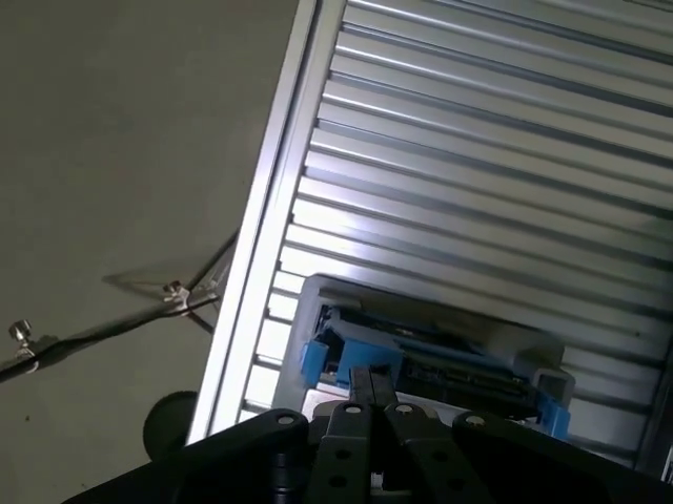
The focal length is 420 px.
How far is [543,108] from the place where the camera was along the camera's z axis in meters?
0.337

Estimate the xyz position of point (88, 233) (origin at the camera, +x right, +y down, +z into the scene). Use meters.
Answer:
(-0.716, -0.070, 1.197)

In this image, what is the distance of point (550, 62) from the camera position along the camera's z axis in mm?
336

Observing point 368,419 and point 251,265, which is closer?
point 368,419

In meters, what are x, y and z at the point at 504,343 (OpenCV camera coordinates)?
(0.138, 0.071, 0.339)

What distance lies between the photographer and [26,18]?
3.954 feet

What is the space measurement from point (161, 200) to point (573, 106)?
3.620 feet

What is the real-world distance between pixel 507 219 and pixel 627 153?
112mm

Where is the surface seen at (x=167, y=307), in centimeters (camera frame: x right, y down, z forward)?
(-47.9, 14.1, 118.3)

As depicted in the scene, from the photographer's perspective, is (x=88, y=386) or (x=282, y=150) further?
(x=88, y=386)

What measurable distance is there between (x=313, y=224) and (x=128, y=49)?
3.888 feet

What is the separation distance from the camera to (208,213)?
3.897 ft

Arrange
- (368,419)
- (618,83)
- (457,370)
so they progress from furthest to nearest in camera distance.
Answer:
(618,83) > (457,370) > (368,419)

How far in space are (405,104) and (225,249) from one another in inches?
35.74

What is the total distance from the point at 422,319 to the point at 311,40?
24.8 cm

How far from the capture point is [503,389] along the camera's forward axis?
0.621 feet

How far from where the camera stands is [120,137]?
1.196 metres

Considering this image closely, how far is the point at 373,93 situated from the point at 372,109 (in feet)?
0.042

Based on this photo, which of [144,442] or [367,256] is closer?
[367,256]

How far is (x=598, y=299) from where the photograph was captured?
0.342 m

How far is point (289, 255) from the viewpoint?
1.124 feet

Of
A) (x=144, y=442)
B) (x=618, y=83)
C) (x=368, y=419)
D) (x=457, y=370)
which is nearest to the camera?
(x=368, y=419)

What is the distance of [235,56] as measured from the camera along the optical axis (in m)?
1.184
